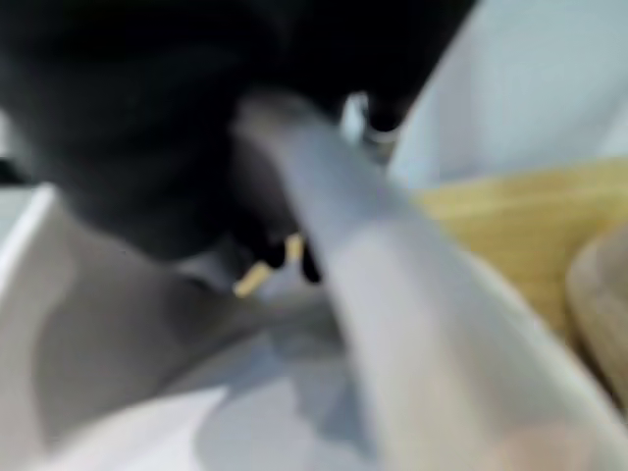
please estimate depth for point 91,284
Reply in plain English.
Around 4.4 inches.
How far away does point 222,283 sit from the point where this was shot? Reply in plain English.
Roughly 3.8 inches.
Can you tell me which is farther away, point 449,340 or point 174,413? Reply in plain English.
I think point 174,413.
Distance of point 323,166 from the lens? Reply in plain English.
Depth: 2.1 inches.
